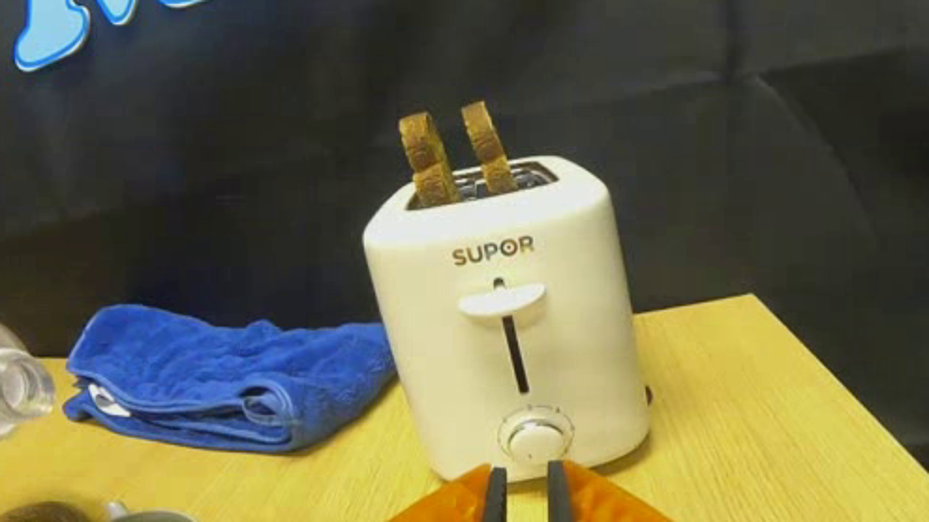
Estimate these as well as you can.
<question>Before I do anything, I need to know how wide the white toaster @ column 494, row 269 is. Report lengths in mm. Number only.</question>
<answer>114</answer>
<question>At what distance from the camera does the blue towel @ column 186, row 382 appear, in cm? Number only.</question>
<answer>41.1</answer>
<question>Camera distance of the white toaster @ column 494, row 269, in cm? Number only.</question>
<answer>25.2</answer>
